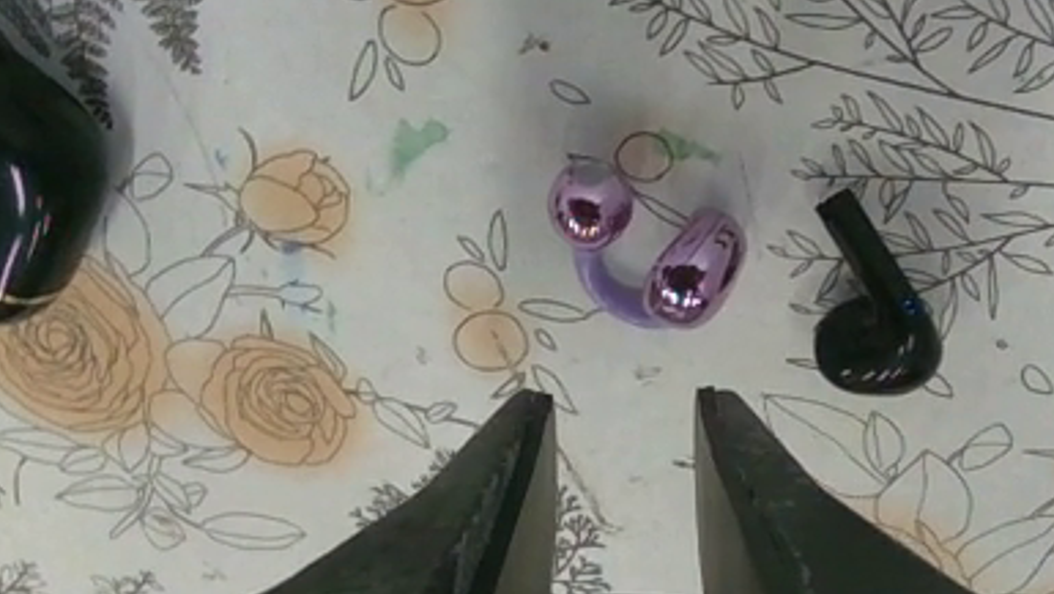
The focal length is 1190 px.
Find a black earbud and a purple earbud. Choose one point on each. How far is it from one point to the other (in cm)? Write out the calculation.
Black earbud: pixel (880, 335), depth ≈ 17.1 cm
Purple earbud: pixel (680, 294), depth ≈ 17.4 cm
Difference across the image ≈ 2.9 cm
Depth difference = 17.4 − 17.1 = 0.3 cm
Straight-line distance = √(difference across the image² + depth difference²) = √(2.9² + 0.3²) = 2.9 cm
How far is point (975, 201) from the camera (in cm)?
17.2
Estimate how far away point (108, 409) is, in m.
0.216
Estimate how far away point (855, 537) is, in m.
0.096
